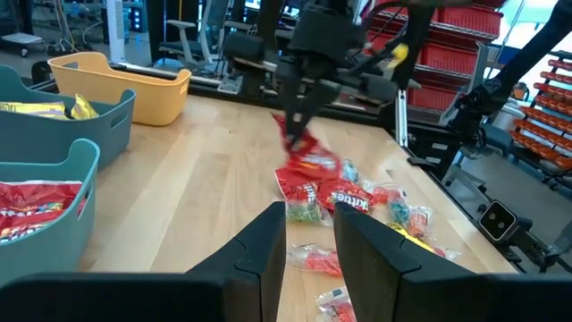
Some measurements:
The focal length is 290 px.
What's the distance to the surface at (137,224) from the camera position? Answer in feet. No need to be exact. 1 ft.
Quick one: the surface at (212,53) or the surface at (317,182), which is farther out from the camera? The surface at (212,53).
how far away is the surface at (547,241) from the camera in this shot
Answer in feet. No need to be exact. 7 ft.
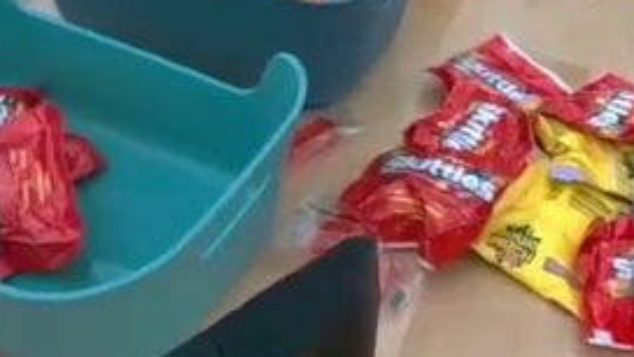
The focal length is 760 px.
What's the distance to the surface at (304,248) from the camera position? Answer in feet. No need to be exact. 1 ft.
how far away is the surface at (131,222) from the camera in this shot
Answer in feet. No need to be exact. 1 ft.
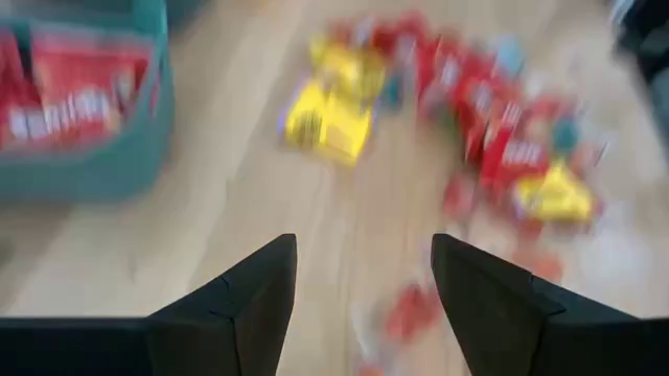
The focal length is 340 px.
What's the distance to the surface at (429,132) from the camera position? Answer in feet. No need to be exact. 1 ft.
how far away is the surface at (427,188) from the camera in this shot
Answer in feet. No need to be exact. 1 ft.
